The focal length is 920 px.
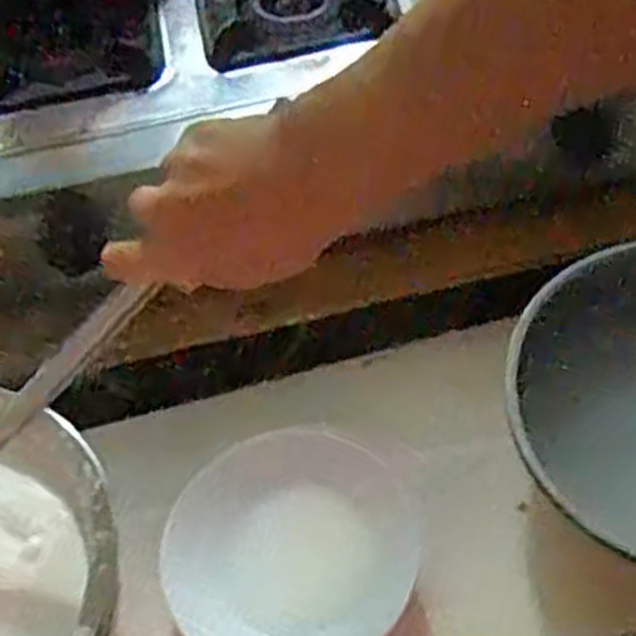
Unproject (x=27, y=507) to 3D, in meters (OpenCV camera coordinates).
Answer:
(-0.192, 0.126, 0.629)

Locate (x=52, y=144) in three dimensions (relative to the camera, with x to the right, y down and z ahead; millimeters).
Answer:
(-208, -137, 758)

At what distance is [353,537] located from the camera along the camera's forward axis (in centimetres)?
68.4

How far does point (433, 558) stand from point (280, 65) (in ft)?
1.383

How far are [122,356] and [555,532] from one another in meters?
0.370

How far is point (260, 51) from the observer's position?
0.799 m

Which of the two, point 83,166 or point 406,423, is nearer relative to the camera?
point 83,166

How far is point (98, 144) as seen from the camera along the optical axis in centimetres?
75.6

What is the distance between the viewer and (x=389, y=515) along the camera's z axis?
0.691m

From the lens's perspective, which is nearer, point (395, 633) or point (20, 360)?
point (395, 633)

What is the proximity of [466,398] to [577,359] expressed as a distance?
0.106 metres

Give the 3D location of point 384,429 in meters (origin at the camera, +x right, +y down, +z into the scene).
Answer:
(0.060, 0.101, 0.828)

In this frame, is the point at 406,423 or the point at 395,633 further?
the point at 406,423

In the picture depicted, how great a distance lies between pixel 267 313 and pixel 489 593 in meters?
0.294

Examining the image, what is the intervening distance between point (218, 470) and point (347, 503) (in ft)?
0.325

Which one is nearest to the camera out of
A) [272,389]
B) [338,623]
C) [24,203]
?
[338,623]

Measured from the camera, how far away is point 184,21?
816 millimetres

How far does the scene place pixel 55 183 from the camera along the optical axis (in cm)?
72.8

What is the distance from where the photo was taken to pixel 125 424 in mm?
769

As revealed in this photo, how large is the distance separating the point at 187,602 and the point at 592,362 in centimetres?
39.8

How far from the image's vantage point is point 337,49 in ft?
2.571

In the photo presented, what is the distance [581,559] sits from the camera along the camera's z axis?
67.1cm

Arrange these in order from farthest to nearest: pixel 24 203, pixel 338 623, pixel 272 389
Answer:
pixel 272 389
pixel 24 203
pixel 338 623
